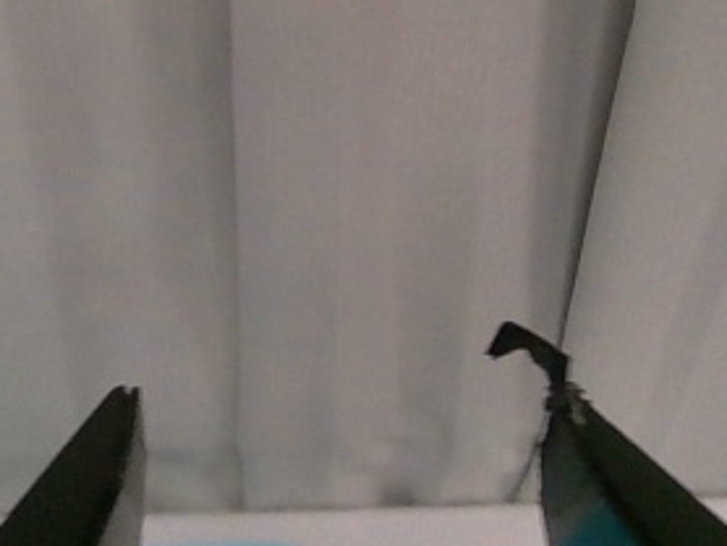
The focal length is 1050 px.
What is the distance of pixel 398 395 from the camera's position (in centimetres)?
46.1

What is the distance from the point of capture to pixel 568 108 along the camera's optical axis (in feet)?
1.228

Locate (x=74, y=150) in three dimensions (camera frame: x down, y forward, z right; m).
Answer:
(-0.043, 0.360, -0.103)

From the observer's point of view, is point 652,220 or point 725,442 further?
point 725,442

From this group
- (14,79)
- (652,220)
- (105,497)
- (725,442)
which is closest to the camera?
(105,497)

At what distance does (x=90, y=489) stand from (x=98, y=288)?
33.0 cm

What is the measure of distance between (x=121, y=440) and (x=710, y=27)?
0.303 metres

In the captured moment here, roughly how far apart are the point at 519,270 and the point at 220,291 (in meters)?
0.117

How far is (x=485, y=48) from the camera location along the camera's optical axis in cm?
34.9

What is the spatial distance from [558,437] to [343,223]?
0.293 meters

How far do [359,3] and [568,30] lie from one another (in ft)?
0.239

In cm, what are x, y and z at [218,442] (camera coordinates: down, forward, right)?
(7.6, 47.2, -6.6)

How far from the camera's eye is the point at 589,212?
408mm

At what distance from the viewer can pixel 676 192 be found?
0.389 m

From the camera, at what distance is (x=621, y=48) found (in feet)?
1.206

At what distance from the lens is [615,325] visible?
0.435m

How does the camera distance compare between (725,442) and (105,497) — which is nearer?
(105,497)

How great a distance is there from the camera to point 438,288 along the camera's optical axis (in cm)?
41.8

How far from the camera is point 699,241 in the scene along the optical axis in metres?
0.409

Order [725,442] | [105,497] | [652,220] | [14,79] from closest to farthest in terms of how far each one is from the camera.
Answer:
[105,497] < [14,79] < [652,220] < [725,442]

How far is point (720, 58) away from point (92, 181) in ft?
0.717

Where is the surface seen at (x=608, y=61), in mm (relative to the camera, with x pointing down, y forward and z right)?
(-74, 369, 84)

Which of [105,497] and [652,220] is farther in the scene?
[652,220]
